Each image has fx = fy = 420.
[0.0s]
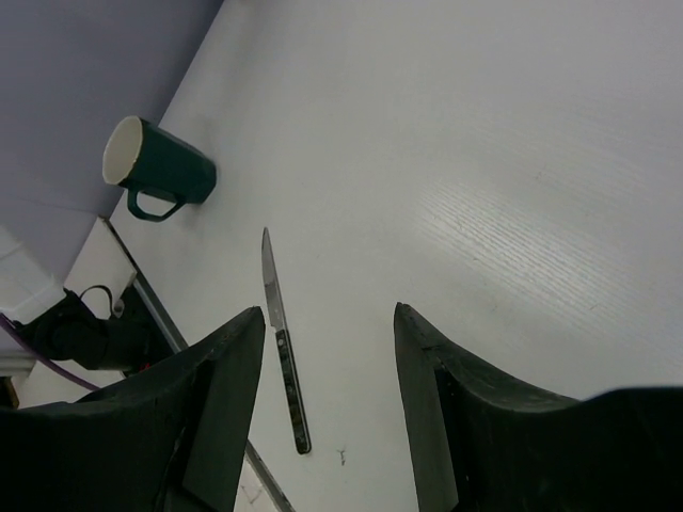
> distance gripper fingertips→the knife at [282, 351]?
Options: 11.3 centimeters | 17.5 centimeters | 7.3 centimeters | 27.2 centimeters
27.2 centimeters
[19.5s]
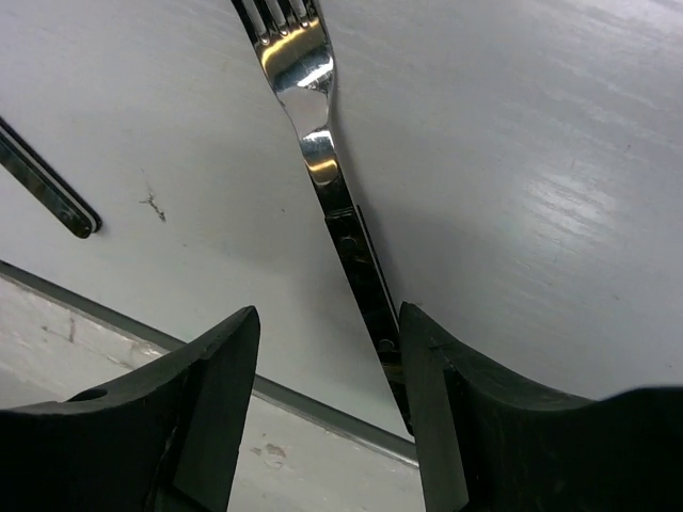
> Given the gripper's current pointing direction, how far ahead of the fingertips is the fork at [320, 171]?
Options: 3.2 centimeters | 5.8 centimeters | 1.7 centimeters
3.2 centimeters
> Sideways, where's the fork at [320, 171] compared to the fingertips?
0.2 centimeters to the left
